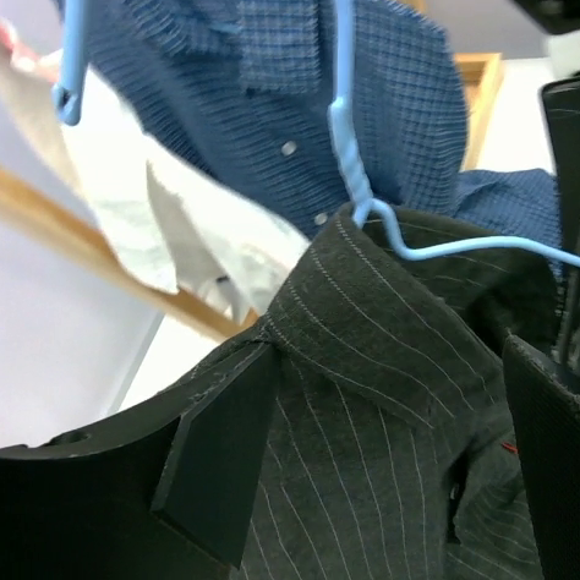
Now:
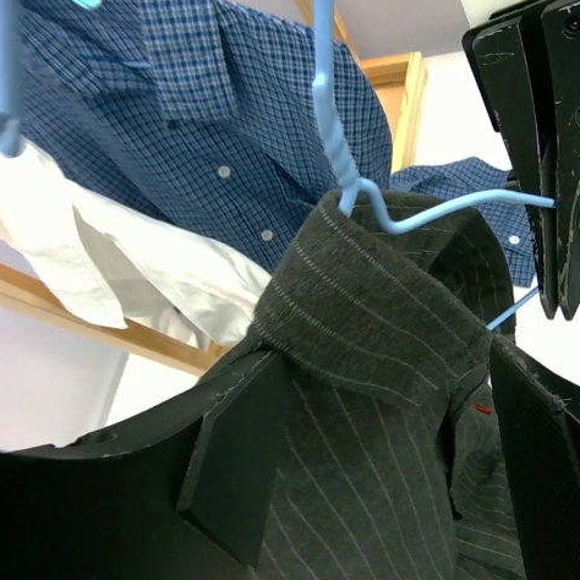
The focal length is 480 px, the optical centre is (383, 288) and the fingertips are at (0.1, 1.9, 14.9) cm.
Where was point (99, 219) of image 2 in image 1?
[169, 179]
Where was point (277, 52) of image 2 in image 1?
[370, 31]
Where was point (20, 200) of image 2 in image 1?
[95, 148]
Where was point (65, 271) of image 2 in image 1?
[127, 226]
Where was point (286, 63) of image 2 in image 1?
[377, 44]
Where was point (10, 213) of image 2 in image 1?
[84, 160]
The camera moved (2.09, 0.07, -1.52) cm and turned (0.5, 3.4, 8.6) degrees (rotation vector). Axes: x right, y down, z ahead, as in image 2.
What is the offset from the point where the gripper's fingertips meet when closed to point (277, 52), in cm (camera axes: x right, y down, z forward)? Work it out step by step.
In image 1: (370, 31)
Lens distortion: small
Corrected for the turn = (370, 31) rotated by (-0.5, -3.4, -8.6) degrees = (304, 42)
Disparity in x = 304 − 277 = 27 px
Pixels from centre = 304 − 383 = -79 px
Depth = (focal length × move right − pixels from centre × move ahead) / disparity = (480 × 2.09 − (-79) × (-1.52)) / 27 = (1003.2 − 120.08) / 27 = 883.12 / 27 = 32.7 cm
Right of the camera ≈ -7.3 cm
Down from the camera ≈ -16.2 cm
From the fingertips = (right, down, depth) − fingertips = (-7.3, -16.2, 32.7) − (0.1, 1.9, 14.9) = (-7.4, -18.1, 17.8) cm
Would the fingertips close on that exact spot? no
